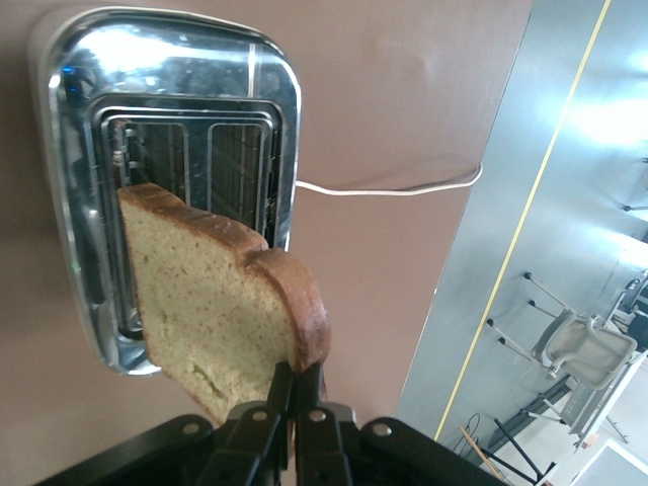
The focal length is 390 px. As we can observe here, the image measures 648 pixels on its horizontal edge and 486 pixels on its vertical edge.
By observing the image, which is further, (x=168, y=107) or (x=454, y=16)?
(x=454, y=16)

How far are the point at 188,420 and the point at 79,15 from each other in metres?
0.204

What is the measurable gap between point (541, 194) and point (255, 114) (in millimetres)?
3071

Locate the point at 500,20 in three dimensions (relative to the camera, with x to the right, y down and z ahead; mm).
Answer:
(277, -357, 618)

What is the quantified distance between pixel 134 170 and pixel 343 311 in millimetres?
528

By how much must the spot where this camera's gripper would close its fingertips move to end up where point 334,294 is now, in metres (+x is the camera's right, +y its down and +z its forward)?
(0.025, 0.025, 0.512)

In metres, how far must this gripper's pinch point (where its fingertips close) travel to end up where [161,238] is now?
0.096

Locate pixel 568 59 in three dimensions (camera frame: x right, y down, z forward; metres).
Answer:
(1.422, -1.091, 2.281)

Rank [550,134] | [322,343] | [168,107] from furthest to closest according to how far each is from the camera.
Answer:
[550,134]
[168,107]
[322,343]

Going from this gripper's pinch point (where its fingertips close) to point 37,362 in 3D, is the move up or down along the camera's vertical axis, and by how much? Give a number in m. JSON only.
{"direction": "down", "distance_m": 0.071}

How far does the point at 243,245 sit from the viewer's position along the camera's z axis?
15.6 centimetres

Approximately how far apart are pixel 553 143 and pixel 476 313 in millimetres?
1368

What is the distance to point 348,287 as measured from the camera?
69.0cm

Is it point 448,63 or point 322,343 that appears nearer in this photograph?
point 322,343

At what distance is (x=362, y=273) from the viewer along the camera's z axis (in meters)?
0.697

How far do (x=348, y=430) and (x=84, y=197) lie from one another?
0.195 meters

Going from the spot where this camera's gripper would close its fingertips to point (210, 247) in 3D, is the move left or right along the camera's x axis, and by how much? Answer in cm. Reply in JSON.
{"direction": "left", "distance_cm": 3.8}

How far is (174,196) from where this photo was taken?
0.197m

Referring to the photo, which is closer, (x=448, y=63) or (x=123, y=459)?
(x=123, y=459)

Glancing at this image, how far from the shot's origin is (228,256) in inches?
6.15

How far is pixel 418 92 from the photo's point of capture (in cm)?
58.5

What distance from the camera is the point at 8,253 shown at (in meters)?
0.366

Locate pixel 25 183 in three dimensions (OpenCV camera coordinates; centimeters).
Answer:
(-27.1, -5.5, 34.9)

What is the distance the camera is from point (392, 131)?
1.930ft

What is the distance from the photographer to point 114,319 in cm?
26.2

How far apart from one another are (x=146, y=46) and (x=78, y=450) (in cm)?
53.4

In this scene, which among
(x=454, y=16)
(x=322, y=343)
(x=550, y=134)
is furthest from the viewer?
(x=550, y=134)
